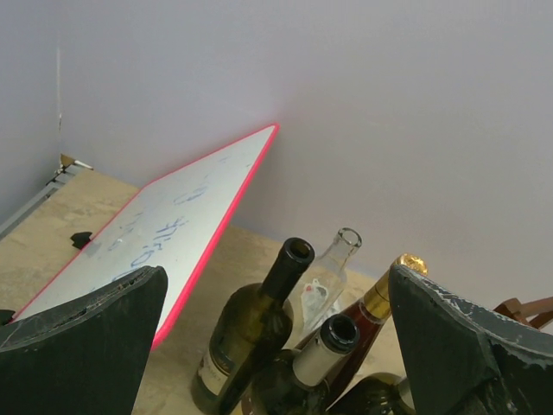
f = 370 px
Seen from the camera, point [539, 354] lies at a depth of 59 mm.
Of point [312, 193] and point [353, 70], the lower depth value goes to point [353, 70].
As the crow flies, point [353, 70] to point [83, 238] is 477 mm.
